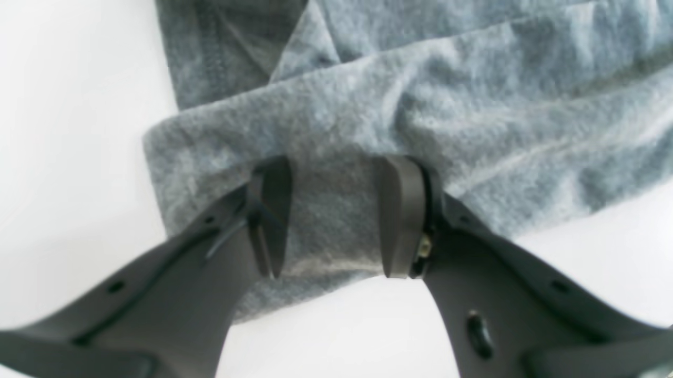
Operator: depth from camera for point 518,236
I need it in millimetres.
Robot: 114 mm
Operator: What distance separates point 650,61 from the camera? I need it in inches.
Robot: 4.1 in
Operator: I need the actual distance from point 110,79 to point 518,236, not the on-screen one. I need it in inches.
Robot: 6.5 in
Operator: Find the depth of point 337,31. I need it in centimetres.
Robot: 9.5 cm
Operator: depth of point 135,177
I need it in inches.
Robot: 4.3 in
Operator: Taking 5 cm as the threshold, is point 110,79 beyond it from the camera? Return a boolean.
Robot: true
